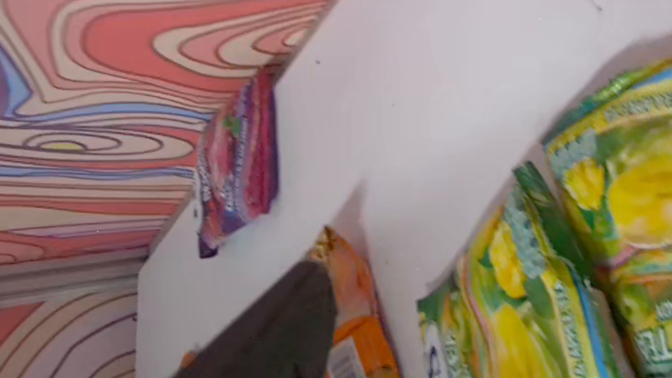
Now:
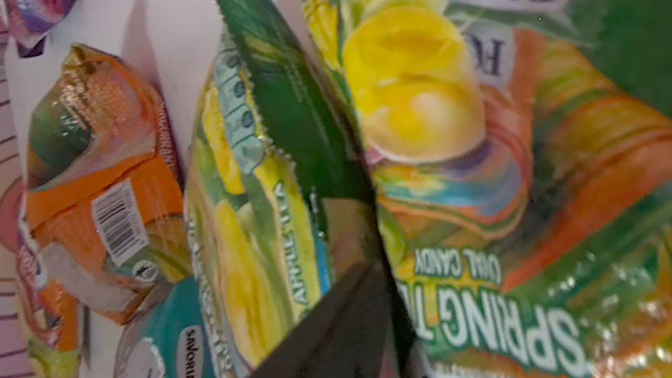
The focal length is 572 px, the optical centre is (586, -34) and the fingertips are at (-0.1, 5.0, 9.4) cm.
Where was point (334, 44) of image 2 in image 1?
[598, 188]
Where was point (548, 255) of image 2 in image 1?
out of view
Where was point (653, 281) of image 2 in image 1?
out of view
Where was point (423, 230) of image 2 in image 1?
[662, 291]
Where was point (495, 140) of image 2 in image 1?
out of view
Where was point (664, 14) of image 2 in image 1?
out of view
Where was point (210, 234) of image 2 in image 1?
[480, 339]
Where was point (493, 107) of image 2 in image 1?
out of view
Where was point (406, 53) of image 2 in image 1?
[660, 183]
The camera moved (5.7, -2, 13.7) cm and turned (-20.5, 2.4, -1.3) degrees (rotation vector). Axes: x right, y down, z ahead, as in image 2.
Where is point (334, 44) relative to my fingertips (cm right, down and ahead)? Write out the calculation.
Match in image 1: (598, 188)
Lens distortion: small
Corrected for the turn = (598, 188) rotated by (20.5, -2.4, 1.3) degrees = (571, -27)
Disparity in x = 571 - 334 = 237 px
Pixels from centre = 571 - 586 = -15 px
Depth = (focal length · move right - pixels from centre · move ahead) / disparity = (572 · 5.7 - (-15) · 13.7) / 237 = (3260.4 - (-205.5)) / 237 = 3465.9 / 237 = 14.6 cm
Right of the camera = (x - centre x) · depth / focal length = (334 - 586) · 14.6 / 572 = -6.4 cm
Down from the camera = (y - centre y) · depth / focal length = (44 - (-34)) · 14.6 / 572 = 2.0 cm
Offset = (right, down, depth) - fingertips = (-6.4, 2.0, 14.6) - (-0.1, 5.0, 9.4) = (-6.3, -3.0, 5.2) cm
Would closing now pinch that exact spot? no
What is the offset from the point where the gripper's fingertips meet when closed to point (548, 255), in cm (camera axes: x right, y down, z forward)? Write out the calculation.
Match in image 1: out of view, so can't triangulate
Depth ≈ 10.0 cm
Right of the camera ≈ -0.7 cm
Down from the camera ≈ 4.7 cm
Offset = (right, down, depth) - fingertips = (-0.7, 4.7, 10.0) - (-0.1, 5.0, 9.4) = (-0.6, -0.3, 0.6) cm
Would closing now pinch that exact spot? maybe
